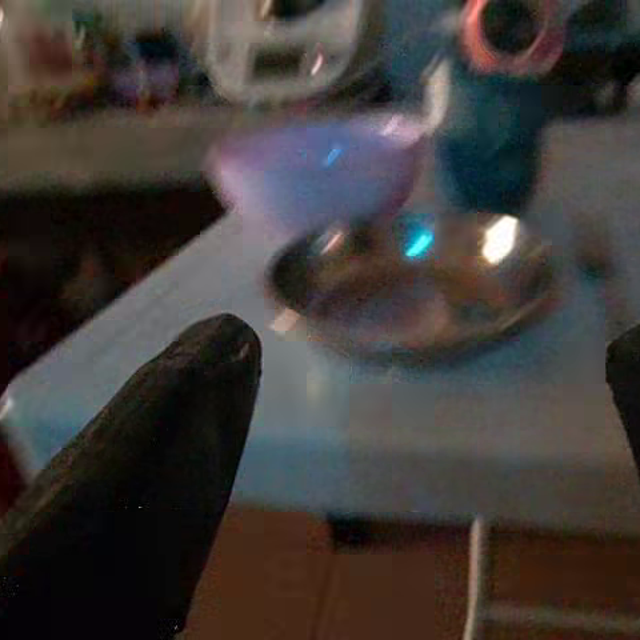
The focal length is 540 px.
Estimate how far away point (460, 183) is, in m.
0.33
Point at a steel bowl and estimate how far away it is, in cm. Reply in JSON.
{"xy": [416, 287], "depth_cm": 26.0}
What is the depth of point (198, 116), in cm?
79.3
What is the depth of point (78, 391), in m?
0.21
